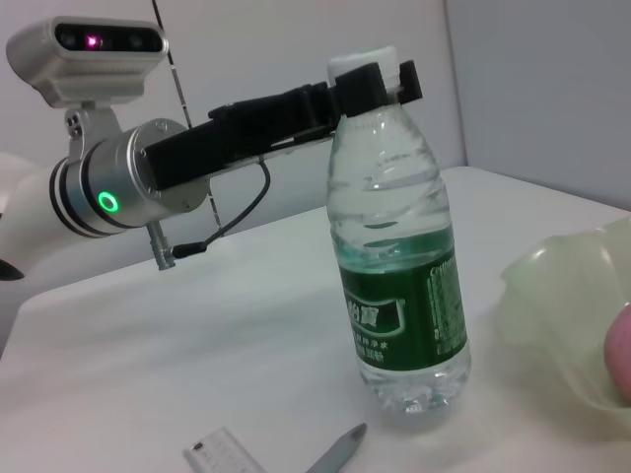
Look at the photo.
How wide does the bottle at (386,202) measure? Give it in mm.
58 millimeters
